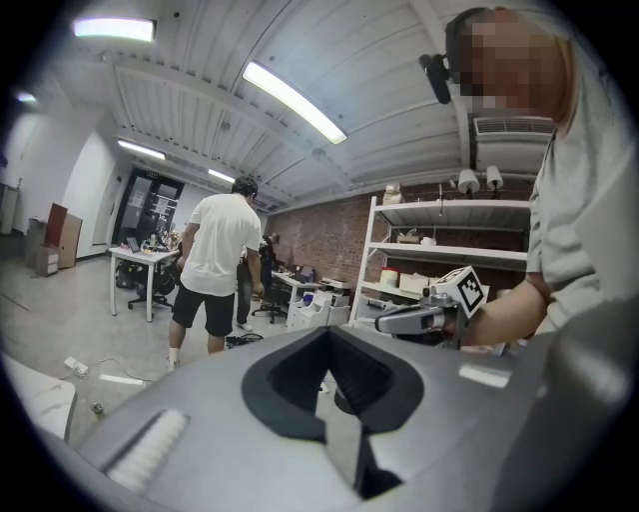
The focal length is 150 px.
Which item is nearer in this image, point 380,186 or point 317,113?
point 317,113

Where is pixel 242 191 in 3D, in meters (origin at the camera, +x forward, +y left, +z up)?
(1.038, 0.628, 0.486)

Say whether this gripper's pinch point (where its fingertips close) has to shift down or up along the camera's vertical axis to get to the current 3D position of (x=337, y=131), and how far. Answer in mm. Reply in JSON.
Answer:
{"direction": "up", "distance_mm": 1363}

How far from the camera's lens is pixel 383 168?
2285mm

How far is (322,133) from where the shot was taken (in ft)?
4.619

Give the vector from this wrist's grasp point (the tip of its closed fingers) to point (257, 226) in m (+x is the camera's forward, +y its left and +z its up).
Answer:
(0.920, 0.487, 0.254)

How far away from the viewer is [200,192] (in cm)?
364.8

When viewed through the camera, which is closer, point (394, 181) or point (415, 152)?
point (415, 152)

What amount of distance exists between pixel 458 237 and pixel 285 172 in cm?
333.5

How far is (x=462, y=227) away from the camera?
1.406 m

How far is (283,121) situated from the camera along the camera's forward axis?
1663 mm

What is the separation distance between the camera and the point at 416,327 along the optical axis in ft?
0.625

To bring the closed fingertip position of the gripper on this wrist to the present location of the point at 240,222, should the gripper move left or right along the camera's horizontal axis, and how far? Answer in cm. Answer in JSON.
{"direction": "left", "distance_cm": 56.3}

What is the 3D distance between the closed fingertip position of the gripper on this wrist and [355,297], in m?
1.578

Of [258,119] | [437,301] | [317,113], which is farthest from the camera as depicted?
[258,119]

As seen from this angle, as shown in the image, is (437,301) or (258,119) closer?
(437,301)

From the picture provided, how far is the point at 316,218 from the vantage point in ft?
11.301

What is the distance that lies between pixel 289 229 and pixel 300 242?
727mm

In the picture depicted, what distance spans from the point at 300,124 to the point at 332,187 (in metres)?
1.637

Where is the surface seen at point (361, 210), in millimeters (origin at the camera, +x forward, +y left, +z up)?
(2612, -690, 787)

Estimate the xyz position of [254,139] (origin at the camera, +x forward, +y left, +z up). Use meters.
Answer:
(2.059, 1.171, 1.940)

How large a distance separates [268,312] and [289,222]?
2545mm

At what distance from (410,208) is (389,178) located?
1077mm

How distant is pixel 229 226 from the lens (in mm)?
875

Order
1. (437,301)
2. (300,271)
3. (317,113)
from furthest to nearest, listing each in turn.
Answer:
(300,271)
(317,113)
(437,301)

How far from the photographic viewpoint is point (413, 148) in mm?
1664

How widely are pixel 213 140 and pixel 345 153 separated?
8.082ft
